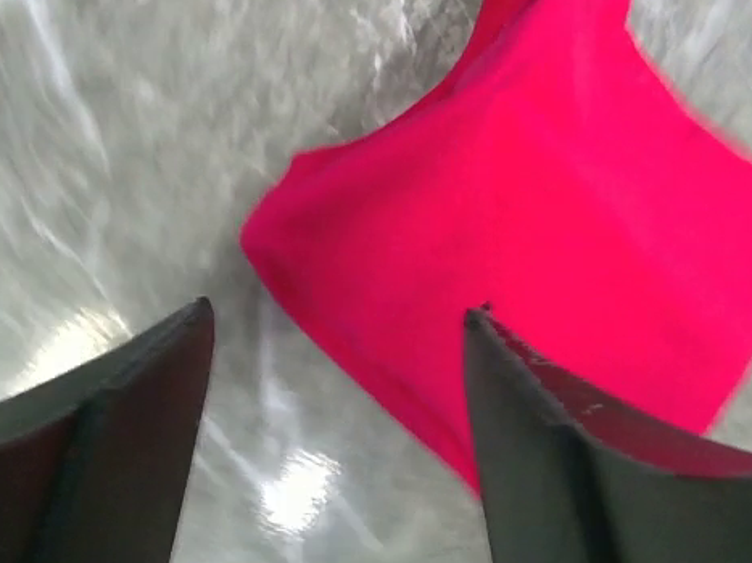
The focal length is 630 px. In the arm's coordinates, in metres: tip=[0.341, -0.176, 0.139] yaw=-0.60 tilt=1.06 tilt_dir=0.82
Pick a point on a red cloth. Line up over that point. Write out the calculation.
Red cloth: at (548, 187)
Going straight down, the gripper lands at: (270, 333)
Error right in the image ≈ 0.106 m
Error up in the image ≈ 0.061 m
Image right, in the arm's axes = (cos(yaw), sin(yaw)) = (cos(-0.60), sin(-0.60)) = (0.825, -0.565)
Image up, in the arm's axes = (-sin(yaw), cos(yaw)) = (0.565, 0.825)
Move = error right × image right + error up × image up = 0.106 × (0.825, -0.565) + 0.061 × (0.565, 0.825) = (0.122, -0.010) m
New position = tip + move = (0.341, -0.176) + (0.122, -0.010) = (0.463, -0.186) m
Length of the move = √(0.122² + (-0.010)²) = 0.122 m
Lined up already (within 0.02 m)? 0.122 ≥ 0.02, so no
